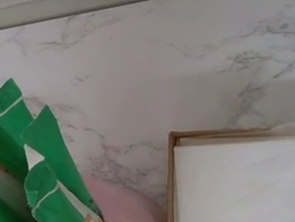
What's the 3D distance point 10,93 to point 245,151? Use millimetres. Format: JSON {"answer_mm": 180}
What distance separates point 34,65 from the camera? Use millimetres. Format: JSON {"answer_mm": 405}
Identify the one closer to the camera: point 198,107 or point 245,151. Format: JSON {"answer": "point 245,151"}
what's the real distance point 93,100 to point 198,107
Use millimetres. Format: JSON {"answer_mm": 88}
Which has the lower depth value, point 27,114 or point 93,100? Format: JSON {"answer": "point 27,114"}
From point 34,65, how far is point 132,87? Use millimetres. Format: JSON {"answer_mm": 99}
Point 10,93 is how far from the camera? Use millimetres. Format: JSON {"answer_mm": 159}
